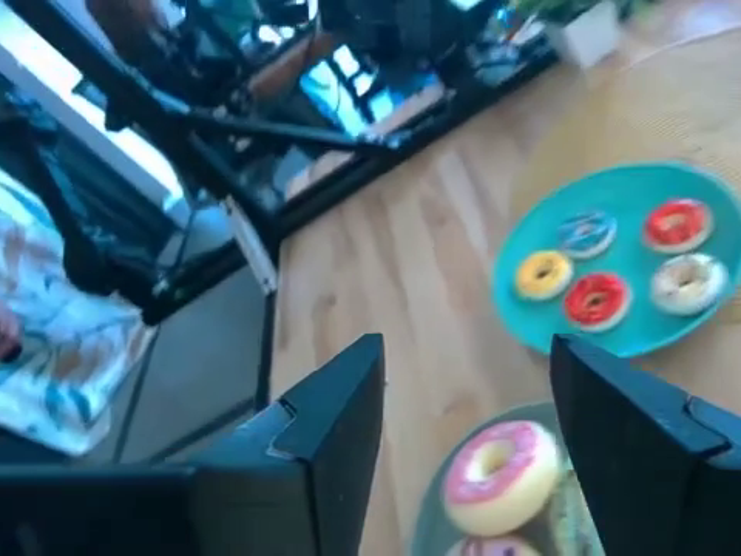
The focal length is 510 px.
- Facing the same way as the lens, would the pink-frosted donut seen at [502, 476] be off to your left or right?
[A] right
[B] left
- [A]
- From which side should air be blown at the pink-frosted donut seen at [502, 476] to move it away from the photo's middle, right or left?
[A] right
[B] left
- [B]
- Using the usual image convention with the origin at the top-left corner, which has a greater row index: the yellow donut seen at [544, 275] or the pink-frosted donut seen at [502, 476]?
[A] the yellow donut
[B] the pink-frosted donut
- [B]
